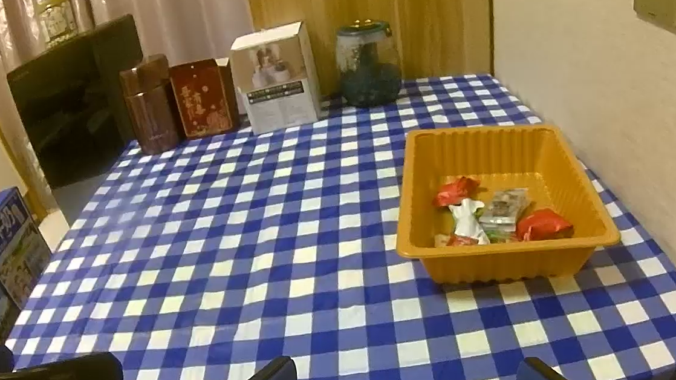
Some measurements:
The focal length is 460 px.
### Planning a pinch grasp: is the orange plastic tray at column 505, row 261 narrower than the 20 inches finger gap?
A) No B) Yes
B) Yes

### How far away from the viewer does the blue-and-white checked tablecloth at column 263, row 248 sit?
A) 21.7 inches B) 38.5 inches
A) 21.7 inches

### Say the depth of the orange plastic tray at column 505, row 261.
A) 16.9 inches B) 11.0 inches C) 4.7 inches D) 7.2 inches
A) 16.9 inches

